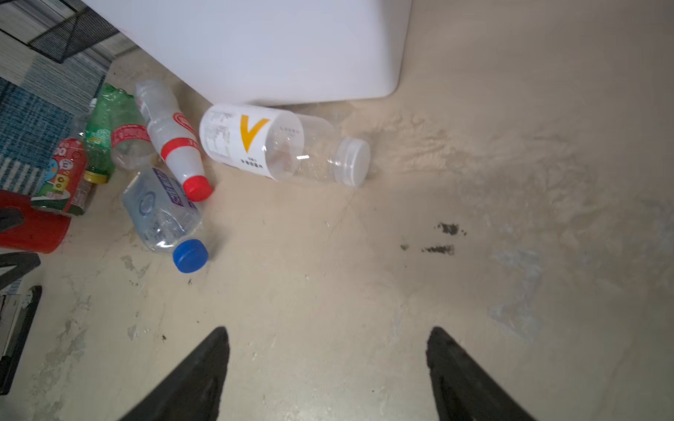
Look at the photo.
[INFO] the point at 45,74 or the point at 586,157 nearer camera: The point at 586,157
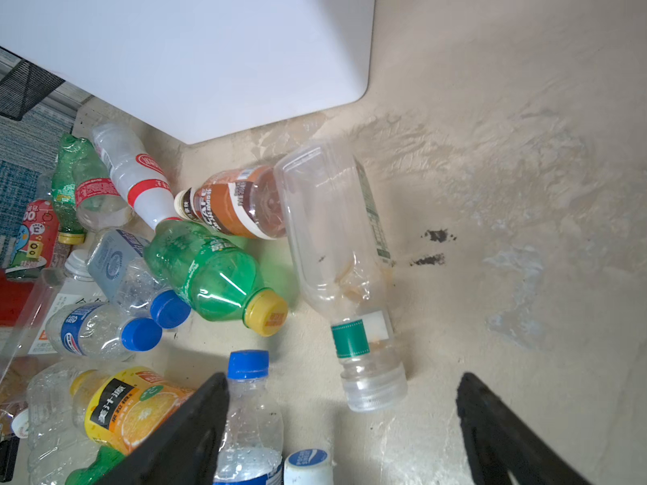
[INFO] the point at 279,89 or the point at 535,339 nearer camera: The point at 535,339
